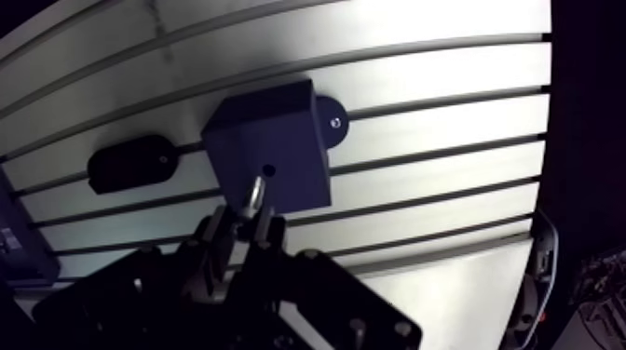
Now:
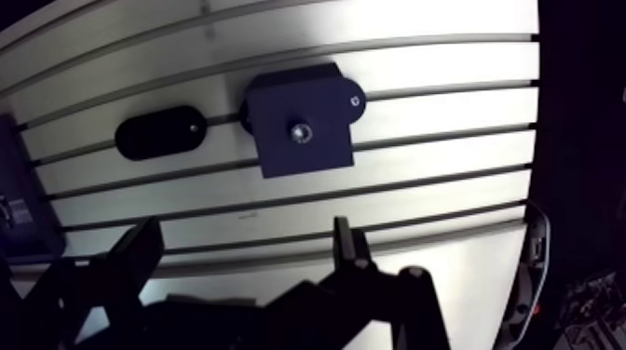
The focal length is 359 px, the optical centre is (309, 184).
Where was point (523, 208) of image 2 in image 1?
[529, 221]
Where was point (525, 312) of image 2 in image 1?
[530, 321]
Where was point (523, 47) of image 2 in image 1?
[533, 48]
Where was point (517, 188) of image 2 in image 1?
[524, 202]
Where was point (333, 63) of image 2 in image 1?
[310, 81]
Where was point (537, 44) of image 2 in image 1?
[549, 44]
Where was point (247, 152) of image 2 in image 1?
hidden
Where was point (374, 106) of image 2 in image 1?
[360, 125]
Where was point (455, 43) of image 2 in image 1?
[453, 48]
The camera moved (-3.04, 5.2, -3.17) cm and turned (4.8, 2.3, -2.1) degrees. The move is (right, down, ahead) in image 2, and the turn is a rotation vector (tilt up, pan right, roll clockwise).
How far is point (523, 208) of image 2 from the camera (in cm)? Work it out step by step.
Match in image 1: (529, 221)
Lens distortion: too large to triangulate
Depth ≈ 39.1 cm
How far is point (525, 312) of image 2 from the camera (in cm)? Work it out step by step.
Match in image 1: (530, 321)
Lens distortion: too large to triangulate
Depth ≈ 44.2 cm
